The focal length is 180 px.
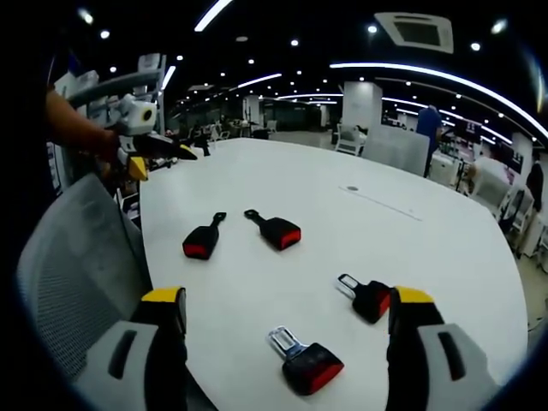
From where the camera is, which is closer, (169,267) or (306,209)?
(169,267)

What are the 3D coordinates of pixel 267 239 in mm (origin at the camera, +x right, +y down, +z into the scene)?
(-24, 54, 333)

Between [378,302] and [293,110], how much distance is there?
6651mm

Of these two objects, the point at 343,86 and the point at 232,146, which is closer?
the point at 232,146

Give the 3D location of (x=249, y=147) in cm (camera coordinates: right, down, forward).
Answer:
(-22.6, -45.6, 125.3)

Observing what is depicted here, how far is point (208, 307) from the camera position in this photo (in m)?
0.20

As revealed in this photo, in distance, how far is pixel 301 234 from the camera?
356 millimetres

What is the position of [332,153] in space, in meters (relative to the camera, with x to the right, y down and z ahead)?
(0.346, -0.378, 1.134)

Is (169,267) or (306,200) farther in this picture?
(306,200)

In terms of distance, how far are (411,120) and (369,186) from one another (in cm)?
663.6

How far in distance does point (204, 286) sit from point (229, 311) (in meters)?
0.06

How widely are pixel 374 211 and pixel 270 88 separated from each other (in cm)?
675.3

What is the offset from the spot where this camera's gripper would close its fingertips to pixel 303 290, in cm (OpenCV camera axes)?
(2.8, 5.2, 11.2)

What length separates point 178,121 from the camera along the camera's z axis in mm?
5046

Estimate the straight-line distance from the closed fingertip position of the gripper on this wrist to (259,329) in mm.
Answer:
103

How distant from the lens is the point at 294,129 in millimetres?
5903

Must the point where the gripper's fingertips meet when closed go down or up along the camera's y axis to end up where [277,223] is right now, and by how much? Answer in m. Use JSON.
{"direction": "up", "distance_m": 0.037}

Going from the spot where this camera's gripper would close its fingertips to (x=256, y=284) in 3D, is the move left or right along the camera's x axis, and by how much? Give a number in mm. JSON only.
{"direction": "left", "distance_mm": 39}

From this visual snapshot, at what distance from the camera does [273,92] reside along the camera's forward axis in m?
5.58

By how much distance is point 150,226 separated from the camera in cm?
35.8

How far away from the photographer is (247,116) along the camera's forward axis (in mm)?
5734

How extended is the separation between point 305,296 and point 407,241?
27.0cm

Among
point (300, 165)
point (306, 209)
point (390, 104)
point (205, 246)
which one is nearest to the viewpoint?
point (205, 246)

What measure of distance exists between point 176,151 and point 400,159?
45.60 inches

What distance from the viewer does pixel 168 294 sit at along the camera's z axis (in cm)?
8.6

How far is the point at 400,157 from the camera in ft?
3.04

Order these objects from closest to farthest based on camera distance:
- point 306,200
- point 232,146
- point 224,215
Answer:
point 224,215 < point 306,200 < point 232,146
